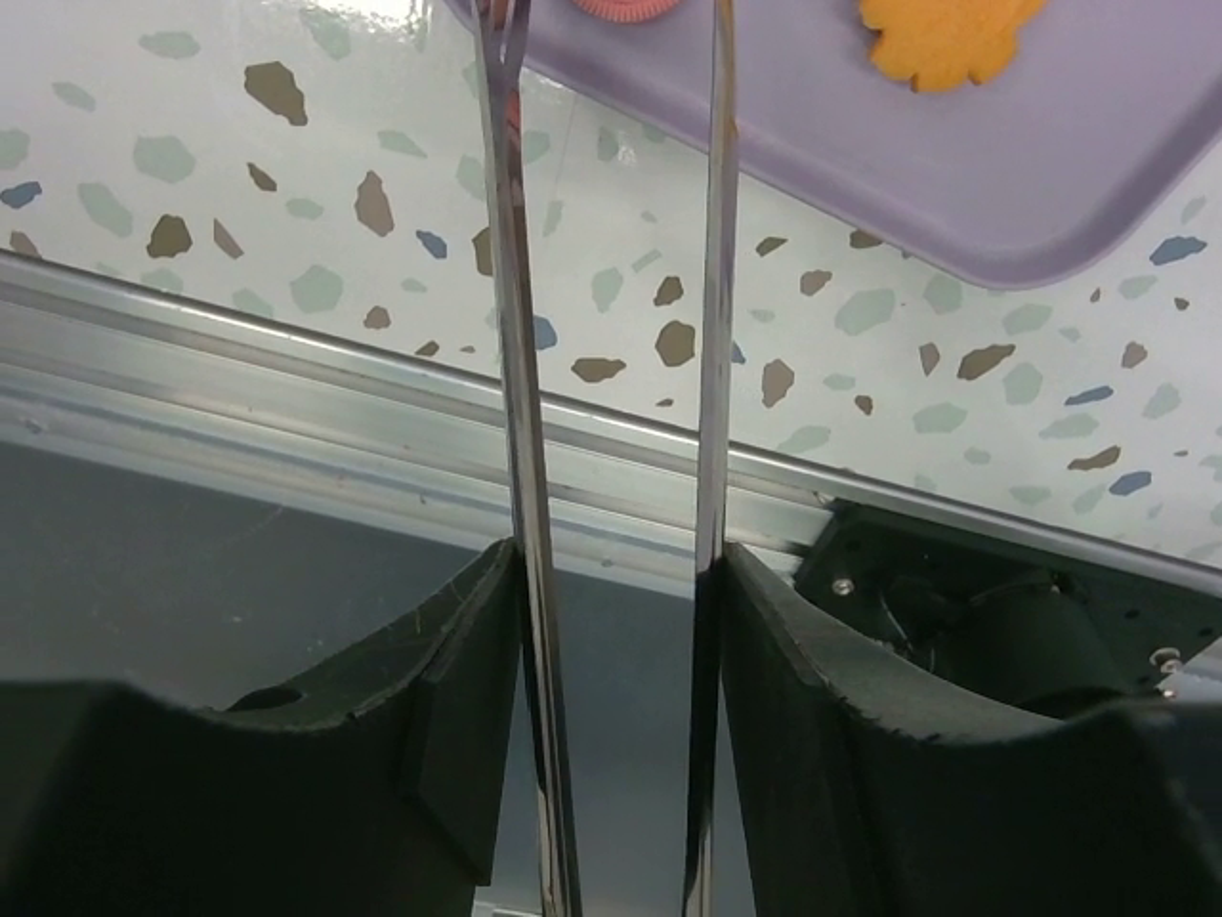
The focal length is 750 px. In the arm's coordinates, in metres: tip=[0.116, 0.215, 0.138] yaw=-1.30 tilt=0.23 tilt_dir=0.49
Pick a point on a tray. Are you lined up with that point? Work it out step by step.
Tray: at (1012, 180)
Where the gripper would land: (642, 281)
Gap right in the picture ≈ 0.112 m
Gap up in the picture ≈ 0.036 m
Picture right, in the arm's axes = (cos(yaw), sin(yaw)) = (cos(-1.30), sin(-1.30)) = (0.267, -0.964)
Picture up, in the arm's axes = (-sin(yaw), cos(yaw)) = (0.964, 0.267)
Move = gap right * picture right + gap up * picture up = 0.112 * (0.267, -0.964) + 0.036 * (0.964, 0.267) = (0.065, -0.098) m
Target = tip + move = (0.116, 0.215) + (0.065, -0.098) = (0.181, 0.117) m
Distance to move = sqrt(0.065^2 + (-0.098)^2) = 0.118 m
Lined up (within 0.02 m)? 0.118 >= 0.02, so no
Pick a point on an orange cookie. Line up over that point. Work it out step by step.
Orange cookie: at (936, 46)
Where the gripper would land: (642, 281)
Gap right in the picture ≈ 0.076 m
Gap up in the picture ≈ 0.074 m
Picture right, in the arm's axes = (cos(yaw), sin(yaw)) = (cos(-1.30), sin(-1.30)) = (0.267, -0.964)
Picture up, in the arm's axes = (-sin(yaw), cos(yaw)) = (0.964, 0.267)
Move = gap right * picture right + gap up * picture up = 0.076 * (0.267, -0.964) + 0.074 * (0.964, 0.267) = (0.092, -0.054) m
Target = tip + move = (0.116, 0.215) + (0.092, -0.054) = (0.208, 0.161) m
Distance to move = sqrt(0.092^2 + (-0.054)^2) = 0.107 m
Already lined up (within 0.02 m)? 0.107 >= 0.02, so no
